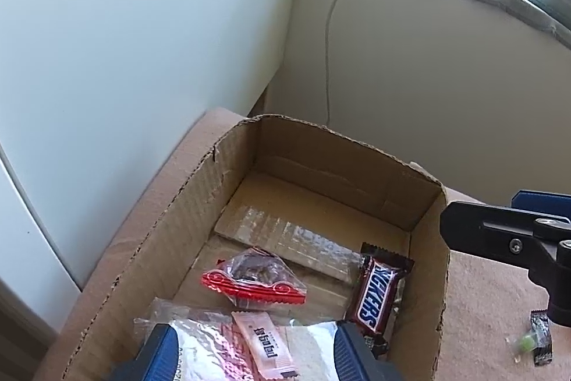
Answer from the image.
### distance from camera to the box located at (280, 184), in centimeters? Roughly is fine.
30 cm.

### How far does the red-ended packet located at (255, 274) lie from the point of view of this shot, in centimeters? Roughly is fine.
20 cm.

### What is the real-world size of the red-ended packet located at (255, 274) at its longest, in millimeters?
50 mm.

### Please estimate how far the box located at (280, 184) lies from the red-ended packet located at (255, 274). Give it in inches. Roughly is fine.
5 in.

